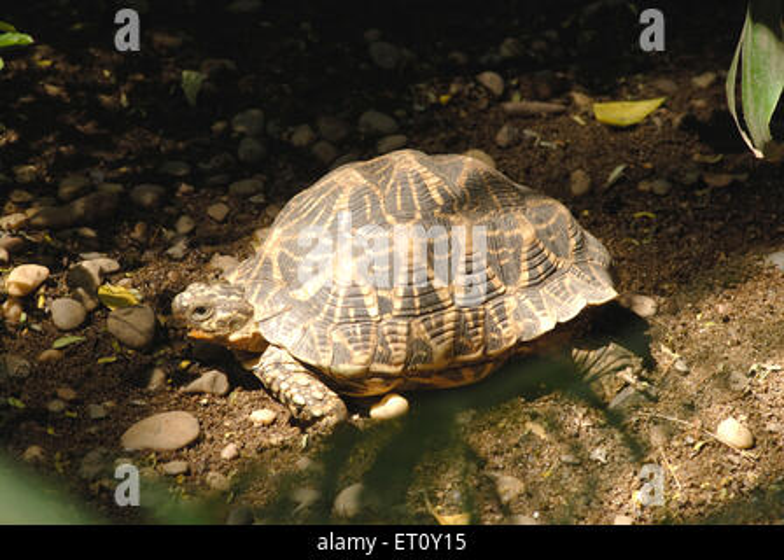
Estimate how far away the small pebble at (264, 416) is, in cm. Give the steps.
Edge pixels: (248, 416), (277, 417)
True size ≈ 13.0 cm
Size in pixels = √((277 − 248)² + (417 − 416)²) = 29 px
Focal length ≈ 760 px
Depth = focal length × true size / size in pixels = 760 × 13.0 / 29 = 340.7 cm
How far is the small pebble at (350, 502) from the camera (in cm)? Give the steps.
Edge pixels: (350, 484), (350, 518)
True size ≈ 13.1 cm
Size in pixels = 518 − 484 = 34 px
Depth = focal length × true size / size in pixels = 760 × 13.1 / 34 = 292.8 cm
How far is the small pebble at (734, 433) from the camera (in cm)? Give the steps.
Edge pixels: (714, 434), (752, 434)
True size ≈ 15.9 cm
Size in pixels = 752 − 714 = 38 px
Depth = focal length × true size / size in pixels = 760 × 15.9 / 38 = 318.0 cm
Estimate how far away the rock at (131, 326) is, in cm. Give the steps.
Edge pixels: (106, 324), (157, 324)
True size ≈ 24.4 cm
Size in pixels = 157 − 106 = 51 px
Depth = focal length × true size / size in pixels = 760 × 24.4 / 51 = 363.6 cm
